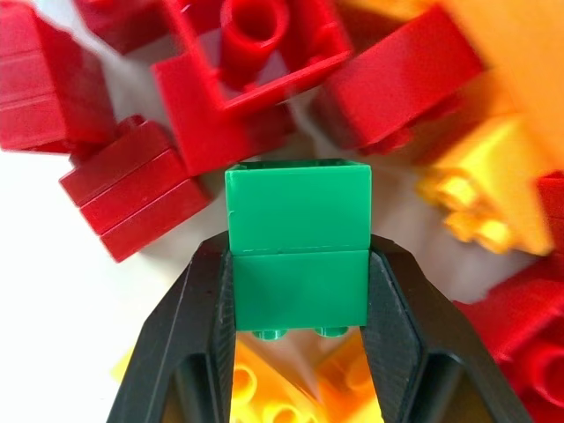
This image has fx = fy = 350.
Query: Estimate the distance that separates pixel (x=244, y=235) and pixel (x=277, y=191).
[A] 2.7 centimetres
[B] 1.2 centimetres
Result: B
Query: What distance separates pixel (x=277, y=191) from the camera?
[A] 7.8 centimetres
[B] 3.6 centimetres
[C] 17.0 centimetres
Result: A
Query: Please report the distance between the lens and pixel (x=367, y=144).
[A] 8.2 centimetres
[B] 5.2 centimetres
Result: A
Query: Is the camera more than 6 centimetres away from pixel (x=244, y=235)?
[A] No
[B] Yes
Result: B
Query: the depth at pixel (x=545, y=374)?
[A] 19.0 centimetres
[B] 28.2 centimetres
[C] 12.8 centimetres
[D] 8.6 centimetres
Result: D
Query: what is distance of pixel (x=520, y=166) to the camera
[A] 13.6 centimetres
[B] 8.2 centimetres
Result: B
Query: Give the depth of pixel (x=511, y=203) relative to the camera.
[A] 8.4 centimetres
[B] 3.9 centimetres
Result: A
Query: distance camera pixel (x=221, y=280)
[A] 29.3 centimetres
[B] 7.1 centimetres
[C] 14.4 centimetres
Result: B
